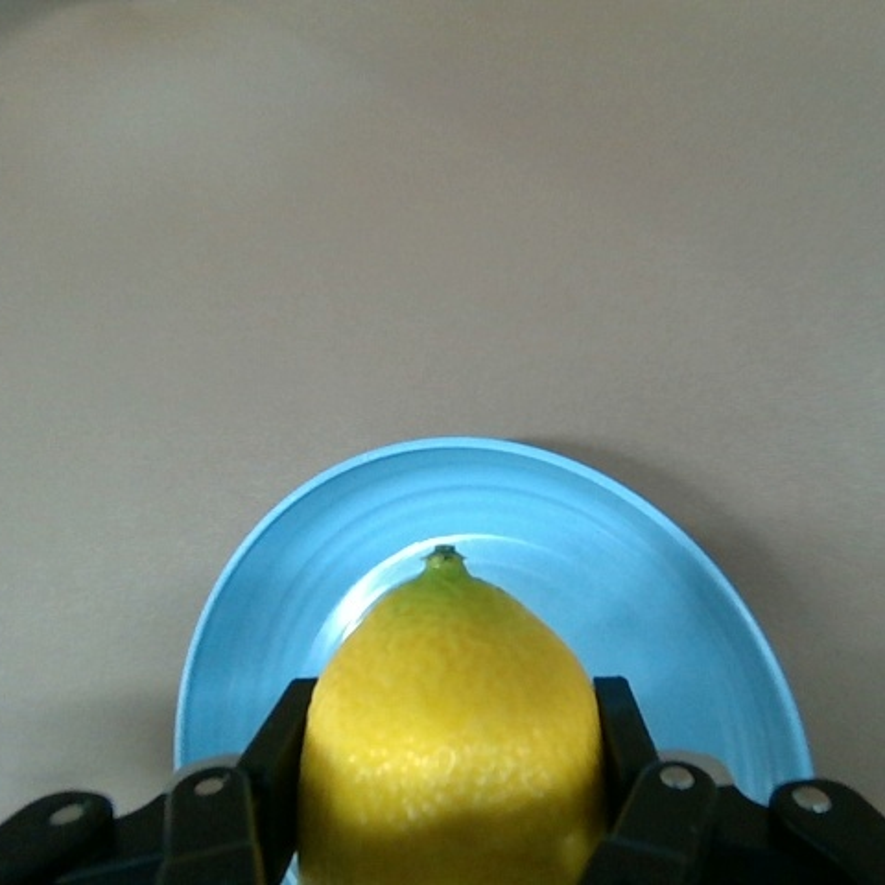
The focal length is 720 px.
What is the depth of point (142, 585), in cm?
28.0
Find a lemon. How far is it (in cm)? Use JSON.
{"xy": [452, 766], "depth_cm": 11.4}
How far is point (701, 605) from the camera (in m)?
0.194
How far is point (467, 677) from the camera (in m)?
0.124
